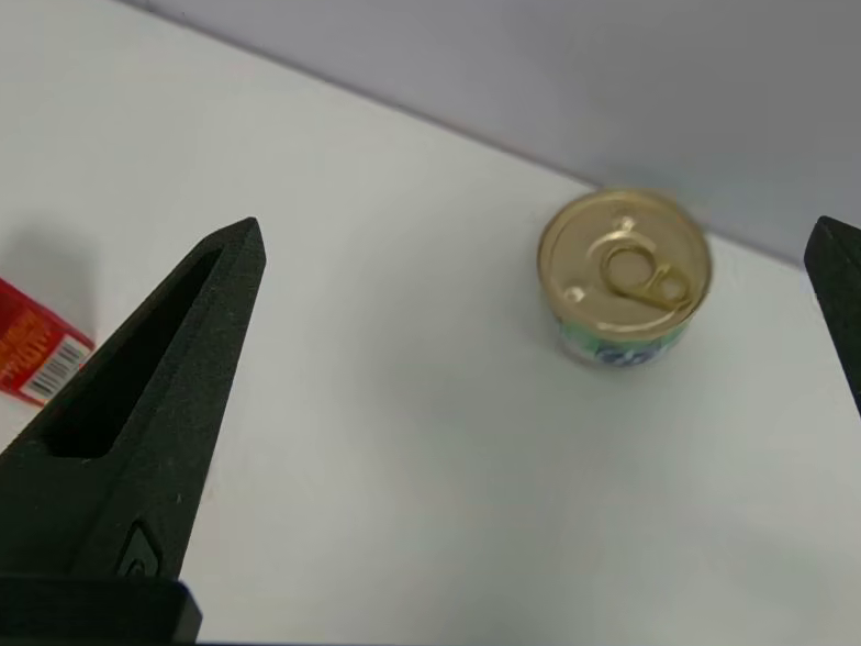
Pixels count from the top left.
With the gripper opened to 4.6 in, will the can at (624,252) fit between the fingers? yes
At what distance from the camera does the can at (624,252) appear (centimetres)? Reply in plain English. The can at (624,252) sits 27.6 cm from the camera.
